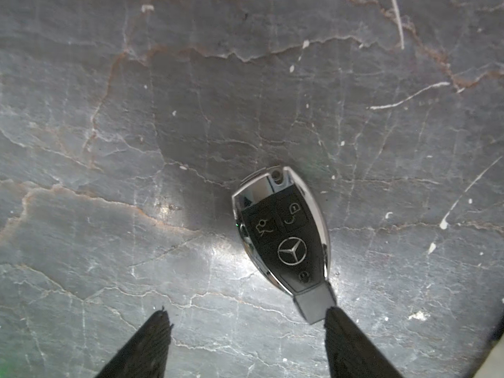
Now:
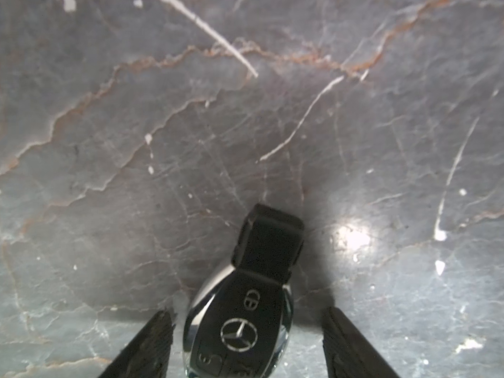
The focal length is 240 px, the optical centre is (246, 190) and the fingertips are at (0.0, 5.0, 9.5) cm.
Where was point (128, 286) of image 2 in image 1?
[209, 154]
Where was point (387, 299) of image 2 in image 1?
[389, 257]
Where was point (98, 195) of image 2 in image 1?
[237, 63]
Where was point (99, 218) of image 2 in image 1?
[226, 82]
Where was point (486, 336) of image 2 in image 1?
[431, 313]
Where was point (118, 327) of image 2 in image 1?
[174, 186]
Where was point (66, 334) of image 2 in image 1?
[120, 170]
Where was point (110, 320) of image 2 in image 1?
[172, 176]
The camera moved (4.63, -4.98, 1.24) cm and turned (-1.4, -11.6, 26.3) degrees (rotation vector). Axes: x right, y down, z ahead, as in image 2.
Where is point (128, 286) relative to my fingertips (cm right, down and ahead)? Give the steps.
In image 1: (209, 154)
Lens distortion: small
With the camera's turn undone = (209, 154) rotated by (1.4, 11.6, -26.3) degrees = (243, 158)
Disparity in y = 158 - 286 = -128 px
Pixels from centre = 158 - 190 = -32 px
Depth = (focal length * move down - pixels from centre * move ahead) / disparity = (240 * (-4.98) - (-32) * 1.24) / (-128) = (-1195.2 - (-39.68)) / (-128) = -1155.52 / (-128) = 9.0 cm
Right of the camera ≈ -4.5 cm
Down from the camera ≈ 3.4 cm
From the fingertips = (right, down, depth) - fingertips = (-4.5, 3.4, 9.0) - (0.0, 5.0, 9.5) = (-4.5, -1.6, -0.5) cm
Between the fingers? maybe
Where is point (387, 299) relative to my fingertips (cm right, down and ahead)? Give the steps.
In image 1: (389, 257)
Lens distortion: small
With the camera's turn undone = (389, 257) rotated by (1.4, 11.6, -26.3) degrees = (480, 168)
Disparity in y = 168 - 299 = -131 px
Pixels from centre = 168 - 190 = -22 px
Depth = (focal length * move down - pixels from centre * move ahead) / disparity = (240 * (-4.98) - (-22) * 1.24) / (-131) = (-1195.2 - (-27.28)) / (-131) = -1167.92 / (-131) = 8.9 cm
Right of the camera ≈ 5.2 cm
Down from the camera ≈ 3.8 cm
From the fingertips = (right, down, depth) - fingertips = (5.2, 3.8, 8.9) - (0.0, 5.0, 9.5) = (5.2, -1.2, -0.6) cm
Between the fingers? no
